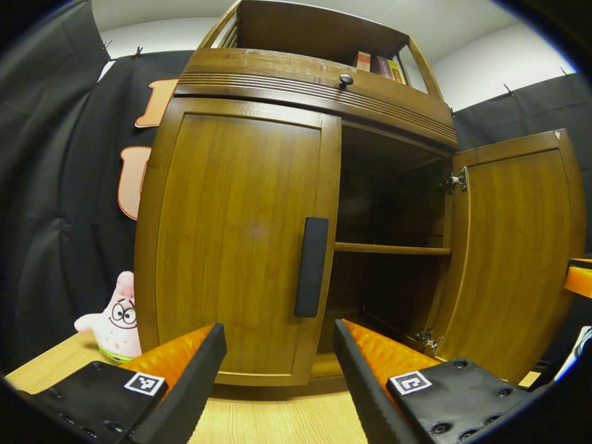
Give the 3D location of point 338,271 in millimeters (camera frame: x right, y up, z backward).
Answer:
(138, -179, -719)

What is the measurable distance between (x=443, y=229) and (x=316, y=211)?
0.314 meters

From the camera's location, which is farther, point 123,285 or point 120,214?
point 120,214

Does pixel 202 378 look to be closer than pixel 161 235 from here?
Yes

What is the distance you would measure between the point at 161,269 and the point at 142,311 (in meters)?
0.086

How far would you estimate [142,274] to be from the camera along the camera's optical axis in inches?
10.32

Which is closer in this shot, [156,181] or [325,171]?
[156,181]

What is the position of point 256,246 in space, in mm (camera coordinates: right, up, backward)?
(-53, -38, -306)

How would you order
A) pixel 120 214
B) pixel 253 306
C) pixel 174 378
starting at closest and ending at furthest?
pixel 174 378
pixel 253 306
pixel 120 214

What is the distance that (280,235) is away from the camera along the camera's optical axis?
0.313 m

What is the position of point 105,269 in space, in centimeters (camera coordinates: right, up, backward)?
(-72.6, -21.1, -65.5)

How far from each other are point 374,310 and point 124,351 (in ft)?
2.275

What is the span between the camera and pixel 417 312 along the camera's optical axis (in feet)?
1.539

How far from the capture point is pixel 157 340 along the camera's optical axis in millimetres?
265

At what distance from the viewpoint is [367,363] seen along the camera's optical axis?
0.093 m

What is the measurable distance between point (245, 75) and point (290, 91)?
84mm

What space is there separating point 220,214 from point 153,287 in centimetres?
15.4

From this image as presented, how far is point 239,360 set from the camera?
0.298 metres

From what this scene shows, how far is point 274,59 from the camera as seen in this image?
0.326 metres

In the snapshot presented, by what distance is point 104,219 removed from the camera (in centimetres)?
64.5

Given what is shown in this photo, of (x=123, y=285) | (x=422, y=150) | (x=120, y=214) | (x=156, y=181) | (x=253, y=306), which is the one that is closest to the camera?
(x=156, y=181)

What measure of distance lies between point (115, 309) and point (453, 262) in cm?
68.6

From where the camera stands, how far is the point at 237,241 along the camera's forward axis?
0.986ft
